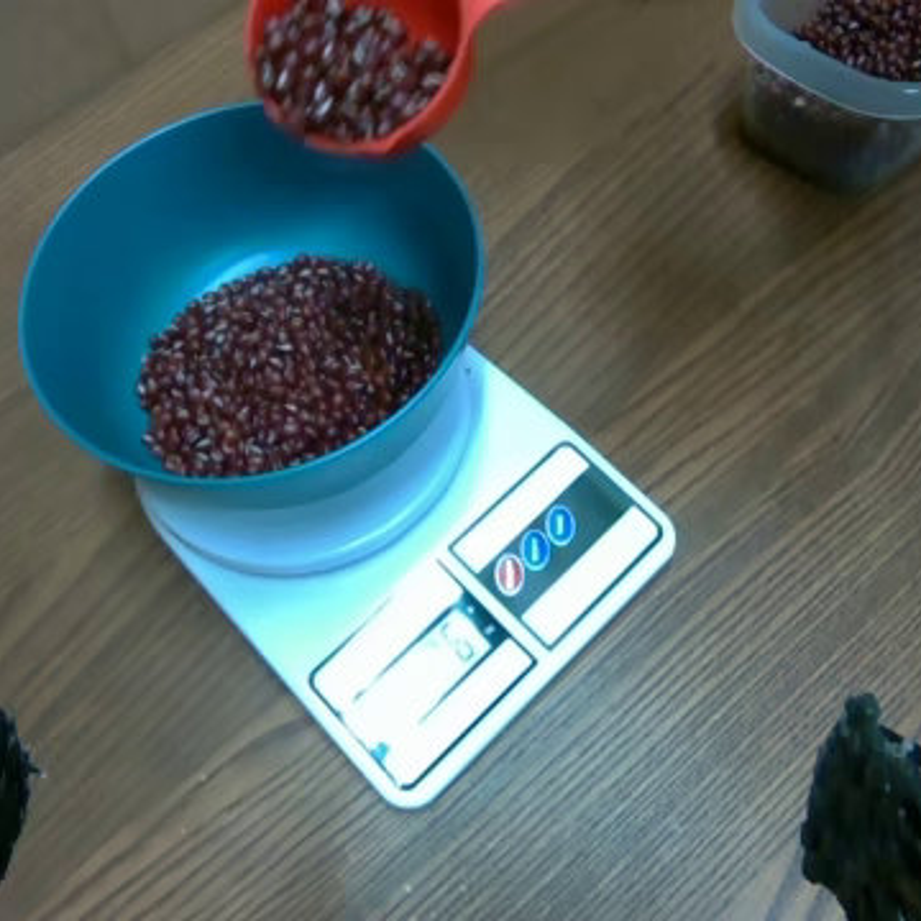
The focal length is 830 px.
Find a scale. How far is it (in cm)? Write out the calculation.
Position in the image: (418, 592)
Edge pixels: (266, 660), (529, 398)
Size in the image = √((529 − 266)² + (660 − 398)²) = 371 px
Physical size ≈ 15.0 cm
Distance from the camera = focal length × physical size / size in the image = 830 × 15.0 / 371 = 33.6 cm
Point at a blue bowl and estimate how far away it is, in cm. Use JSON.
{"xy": [213, 200], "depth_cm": 35.4}
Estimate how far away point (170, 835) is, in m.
0.31
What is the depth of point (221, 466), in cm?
31.5
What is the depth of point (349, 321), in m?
0.35
